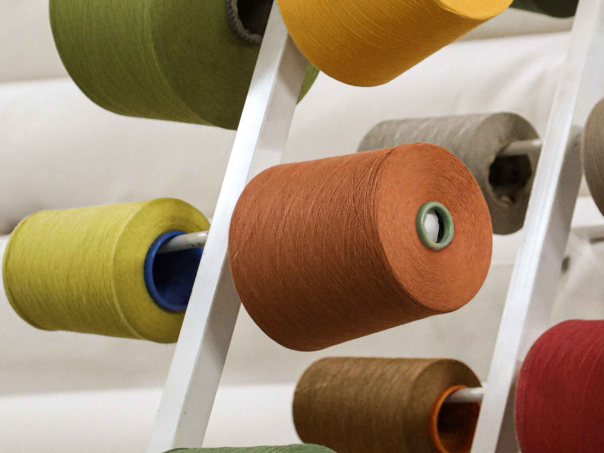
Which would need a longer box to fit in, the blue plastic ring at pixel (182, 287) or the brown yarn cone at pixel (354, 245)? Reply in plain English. I'd go with the brown yarn cone.
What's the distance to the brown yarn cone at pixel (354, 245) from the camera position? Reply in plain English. 5 feet.
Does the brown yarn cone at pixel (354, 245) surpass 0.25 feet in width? Yes.
